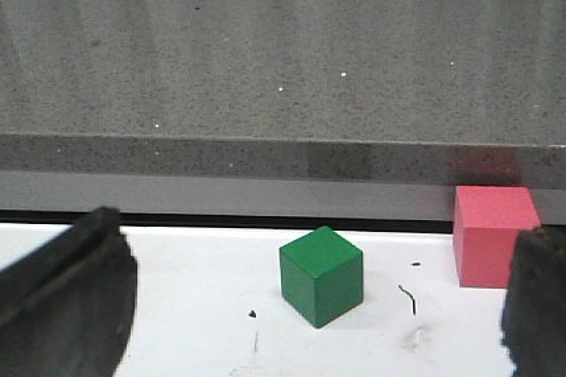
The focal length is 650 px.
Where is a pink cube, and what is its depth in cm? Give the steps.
Pixel: (491, 215)
Edge pixels: (496, 186), (496, 286)
Size in the image = 286 - 186 = 100 px
Actual size ≈ 8.2 cm
Distance = focal length × actual size / size in the image = 650 × 8.2 / 100 = 53.3 cm
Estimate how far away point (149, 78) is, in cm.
69.6
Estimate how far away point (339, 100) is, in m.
0.64
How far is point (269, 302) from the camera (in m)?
0.52
